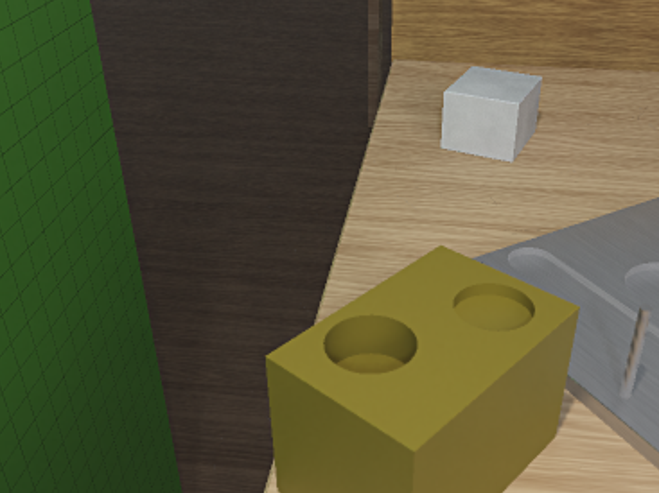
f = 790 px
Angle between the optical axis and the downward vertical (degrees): 58°
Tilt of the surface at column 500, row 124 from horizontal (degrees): 90°
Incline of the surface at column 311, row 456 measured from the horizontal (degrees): 90°
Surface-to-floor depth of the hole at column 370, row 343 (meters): 0.020 m
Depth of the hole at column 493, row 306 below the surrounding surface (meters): 0.006 m
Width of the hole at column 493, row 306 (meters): 0.033 m
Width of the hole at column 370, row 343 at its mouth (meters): 0.035 m
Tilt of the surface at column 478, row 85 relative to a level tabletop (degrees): 0°
